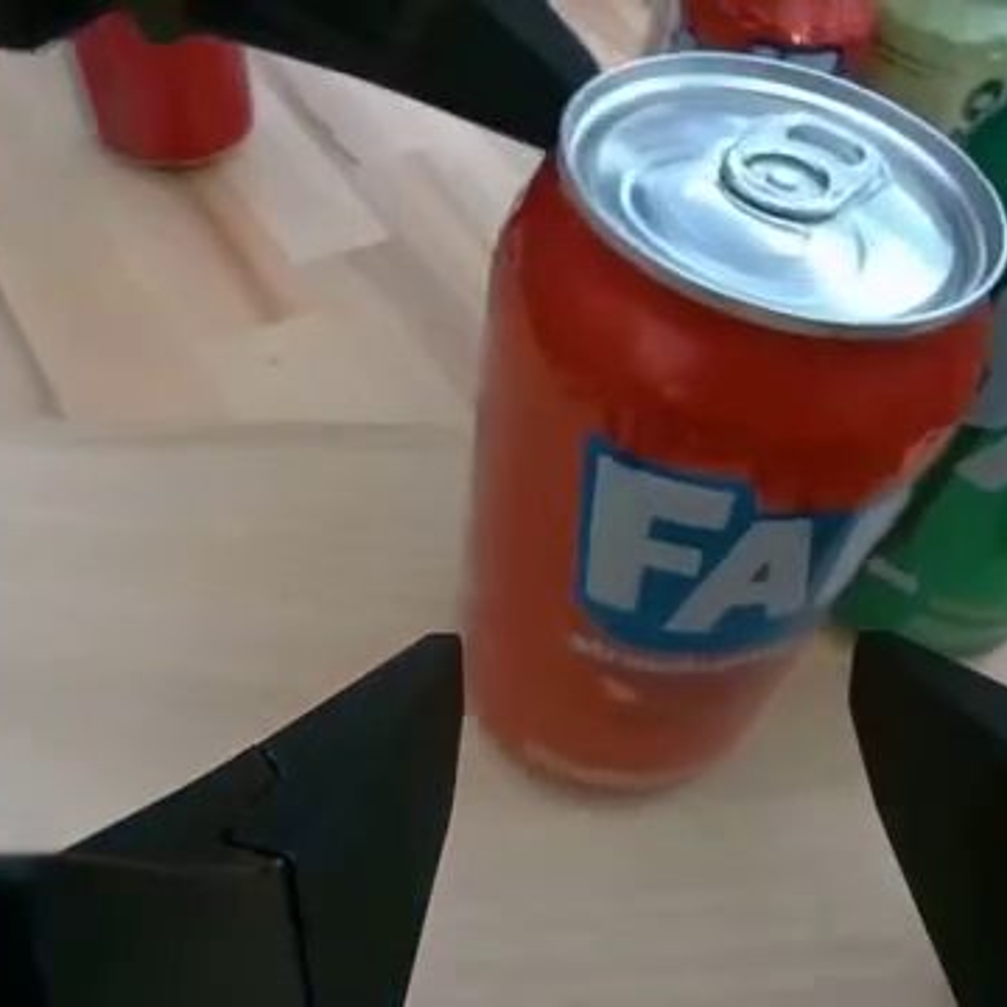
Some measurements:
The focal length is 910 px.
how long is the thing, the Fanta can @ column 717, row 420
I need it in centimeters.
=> About 12.7 centimeters, I think.
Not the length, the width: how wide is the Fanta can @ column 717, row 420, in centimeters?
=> I'd say 5.9 centimeters.
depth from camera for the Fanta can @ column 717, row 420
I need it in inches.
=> Its depth is about 3.9 inches.
